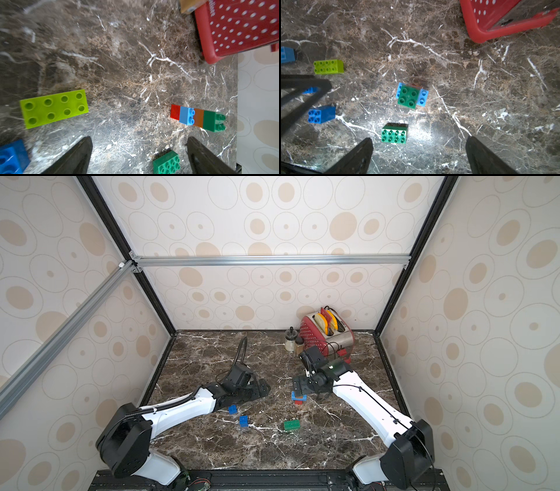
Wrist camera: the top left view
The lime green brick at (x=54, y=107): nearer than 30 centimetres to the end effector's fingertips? Yep.
